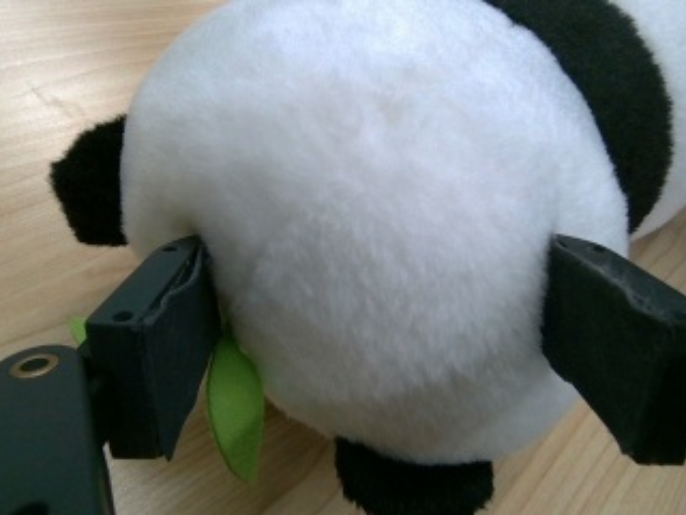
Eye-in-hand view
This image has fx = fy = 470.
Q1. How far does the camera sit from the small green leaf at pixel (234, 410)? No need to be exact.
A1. 0.09 m

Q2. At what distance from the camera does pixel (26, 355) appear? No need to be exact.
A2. 0.07 m

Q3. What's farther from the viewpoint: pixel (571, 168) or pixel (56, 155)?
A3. Pixel (56, 155)

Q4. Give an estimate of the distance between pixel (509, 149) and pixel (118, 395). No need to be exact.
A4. 0.08 m

